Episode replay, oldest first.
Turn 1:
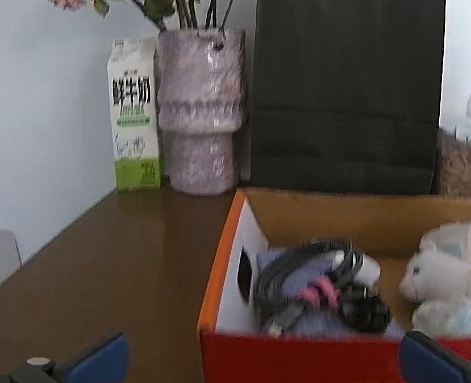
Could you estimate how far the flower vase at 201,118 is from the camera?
581 mm
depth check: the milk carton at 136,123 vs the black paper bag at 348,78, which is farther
the milk carton
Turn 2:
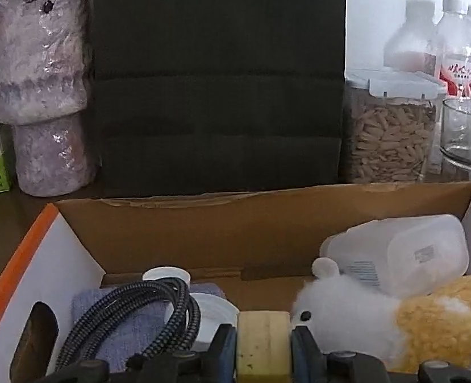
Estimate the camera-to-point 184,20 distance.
397 mm
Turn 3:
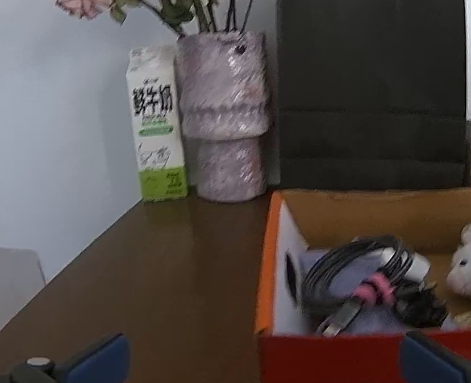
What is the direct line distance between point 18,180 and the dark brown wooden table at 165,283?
600 mm
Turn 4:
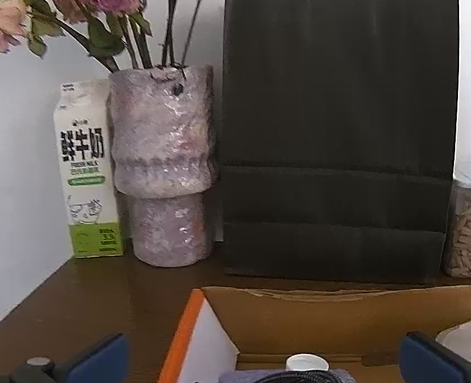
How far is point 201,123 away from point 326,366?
307 mm
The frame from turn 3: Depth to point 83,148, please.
776 mm
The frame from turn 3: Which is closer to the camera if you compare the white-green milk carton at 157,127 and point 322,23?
point 322,23
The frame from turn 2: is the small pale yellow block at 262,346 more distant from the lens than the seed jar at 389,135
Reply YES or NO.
NO
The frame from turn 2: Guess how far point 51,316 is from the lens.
224 mm
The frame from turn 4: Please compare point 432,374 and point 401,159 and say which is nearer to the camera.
point 432,374
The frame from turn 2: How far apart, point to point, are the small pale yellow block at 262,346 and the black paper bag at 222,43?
340 mm
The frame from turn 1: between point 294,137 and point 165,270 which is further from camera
point 294,137
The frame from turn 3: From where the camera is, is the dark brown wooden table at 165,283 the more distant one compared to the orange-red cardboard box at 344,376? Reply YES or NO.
YES
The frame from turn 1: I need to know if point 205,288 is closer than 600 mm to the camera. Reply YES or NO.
YES
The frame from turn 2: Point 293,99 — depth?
417 mm
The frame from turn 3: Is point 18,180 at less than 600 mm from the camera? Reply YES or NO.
NO
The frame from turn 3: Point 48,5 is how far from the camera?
702 mm
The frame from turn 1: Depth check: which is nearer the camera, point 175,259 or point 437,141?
point 175,259
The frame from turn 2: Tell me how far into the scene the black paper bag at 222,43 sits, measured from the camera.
403 mm
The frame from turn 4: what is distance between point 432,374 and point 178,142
403 mm
